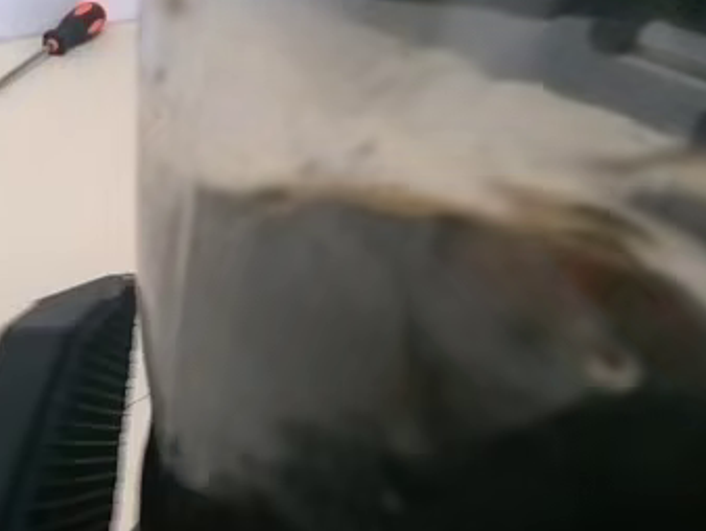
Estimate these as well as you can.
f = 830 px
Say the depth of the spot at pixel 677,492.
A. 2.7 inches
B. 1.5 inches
A. 2.7 inches

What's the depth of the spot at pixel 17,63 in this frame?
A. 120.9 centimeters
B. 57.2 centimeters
B. 57.2 centimeters

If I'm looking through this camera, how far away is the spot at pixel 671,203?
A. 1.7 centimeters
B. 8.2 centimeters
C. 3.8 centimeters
B. 8.2 centimeters

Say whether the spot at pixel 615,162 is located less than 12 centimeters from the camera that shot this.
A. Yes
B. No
A. Yes

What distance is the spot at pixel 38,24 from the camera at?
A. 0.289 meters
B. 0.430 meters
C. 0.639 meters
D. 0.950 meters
C. 0.639 meters

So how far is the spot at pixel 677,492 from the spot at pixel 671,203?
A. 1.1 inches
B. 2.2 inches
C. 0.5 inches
A. 1.1 inches

